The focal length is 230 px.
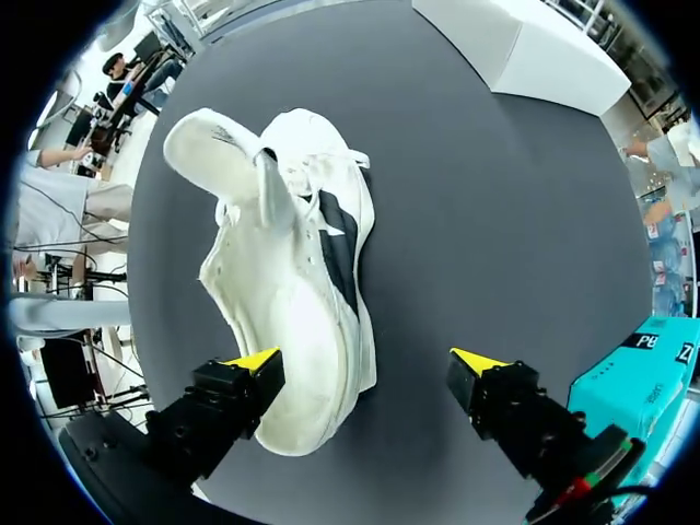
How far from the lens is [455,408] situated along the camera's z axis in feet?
0.635

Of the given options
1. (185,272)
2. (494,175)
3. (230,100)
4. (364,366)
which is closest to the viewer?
(364,366)

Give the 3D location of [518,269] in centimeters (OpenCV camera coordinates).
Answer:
(15.6, 0.0, 19.8)

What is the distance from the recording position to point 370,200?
0.687 ft

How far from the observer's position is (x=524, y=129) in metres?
0.208

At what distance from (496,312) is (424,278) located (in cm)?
8.1

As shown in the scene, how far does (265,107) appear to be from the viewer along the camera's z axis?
246 millimetres

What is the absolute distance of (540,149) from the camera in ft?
0.668

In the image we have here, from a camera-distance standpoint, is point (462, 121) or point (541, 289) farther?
point (462, 121)

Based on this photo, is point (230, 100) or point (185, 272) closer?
point (185, 272)

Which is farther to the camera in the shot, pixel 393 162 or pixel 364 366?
pixel 393 162

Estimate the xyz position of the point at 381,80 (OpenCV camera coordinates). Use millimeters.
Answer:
(20, -254, 232)

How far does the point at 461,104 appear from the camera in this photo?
0.218 m

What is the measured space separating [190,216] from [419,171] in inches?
11.72

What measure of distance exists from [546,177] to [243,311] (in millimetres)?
336

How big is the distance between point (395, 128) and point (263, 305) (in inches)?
8.85

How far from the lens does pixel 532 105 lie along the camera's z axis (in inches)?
8.18

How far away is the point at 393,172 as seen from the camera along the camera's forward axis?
0.219 m

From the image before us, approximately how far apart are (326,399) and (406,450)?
162 mm

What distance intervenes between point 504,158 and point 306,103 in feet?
0.843

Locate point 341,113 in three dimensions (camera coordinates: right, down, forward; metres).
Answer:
(-0.030, -0.189, 0.232)

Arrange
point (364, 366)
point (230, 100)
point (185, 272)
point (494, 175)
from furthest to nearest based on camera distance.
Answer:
1. point (230, 100)
2. point (185, 272)
3. point (494, 175)
4. point (364, 366)

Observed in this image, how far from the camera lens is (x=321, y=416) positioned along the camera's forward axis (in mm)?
109
